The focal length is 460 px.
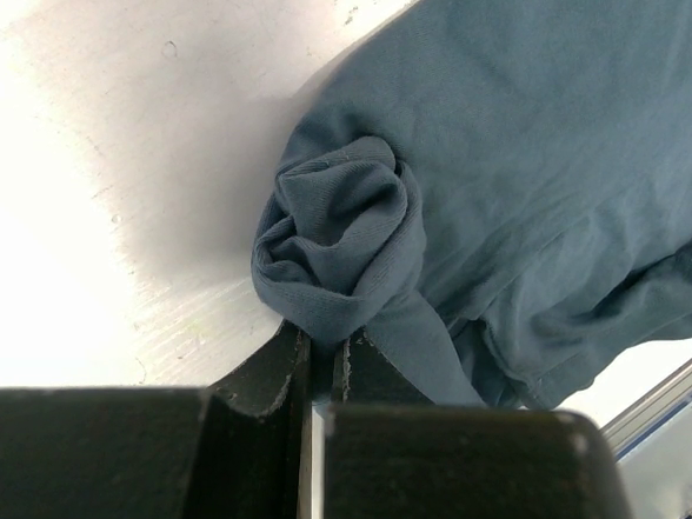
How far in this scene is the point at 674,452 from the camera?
516mm

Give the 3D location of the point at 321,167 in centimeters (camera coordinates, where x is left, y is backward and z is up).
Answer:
(0.7, -13.5, 2.7)

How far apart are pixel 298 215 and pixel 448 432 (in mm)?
106

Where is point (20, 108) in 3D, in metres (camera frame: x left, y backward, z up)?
(0.077, -0.108, 0.036)

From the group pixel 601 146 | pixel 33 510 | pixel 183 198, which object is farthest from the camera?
pixel 601 146

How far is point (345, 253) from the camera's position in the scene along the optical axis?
5.04 inches

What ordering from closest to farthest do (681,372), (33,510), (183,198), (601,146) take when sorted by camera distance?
(33,510)
(183,198)
(601,146)
(681,372)

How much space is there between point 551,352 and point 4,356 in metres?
0.232

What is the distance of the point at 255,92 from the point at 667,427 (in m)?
0.523

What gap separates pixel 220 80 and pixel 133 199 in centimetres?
4.1

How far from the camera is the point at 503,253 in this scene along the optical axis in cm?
18.9

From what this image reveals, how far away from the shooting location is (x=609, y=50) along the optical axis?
0.519 ft

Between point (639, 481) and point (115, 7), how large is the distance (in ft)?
2.115

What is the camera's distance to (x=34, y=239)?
0.124 meters

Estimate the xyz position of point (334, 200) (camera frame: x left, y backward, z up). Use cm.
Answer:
(0.3, -13.4, 1.7)

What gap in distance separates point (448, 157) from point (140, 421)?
13.9cm

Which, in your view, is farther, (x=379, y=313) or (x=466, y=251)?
(x=466, y=251)

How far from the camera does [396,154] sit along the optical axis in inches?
5.78

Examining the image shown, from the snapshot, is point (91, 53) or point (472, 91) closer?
point (91, 53)

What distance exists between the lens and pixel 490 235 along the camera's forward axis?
0.182m

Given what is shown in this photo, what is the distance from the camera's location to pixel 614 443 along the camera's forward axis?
1.360 feet

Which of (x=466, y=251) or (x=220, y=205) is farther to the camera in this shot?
(x=466, y=251)

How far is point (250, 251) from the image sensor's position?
6.08 inches
